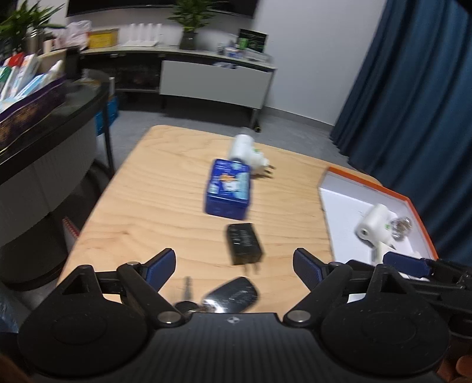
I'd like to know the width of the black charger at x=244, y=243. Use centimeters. 3.6
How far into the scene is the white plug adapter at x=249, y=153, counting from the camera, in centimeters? 33.3
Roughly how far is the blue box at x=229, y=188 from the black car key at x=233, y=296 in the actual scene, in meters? 0.136
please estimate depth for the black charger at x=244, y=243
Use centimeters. 23.8
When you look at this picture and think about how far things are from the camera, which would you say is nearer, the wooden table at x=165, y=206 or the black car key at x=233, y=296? black car key
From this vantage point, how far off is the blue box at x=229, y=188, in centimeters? 27.9
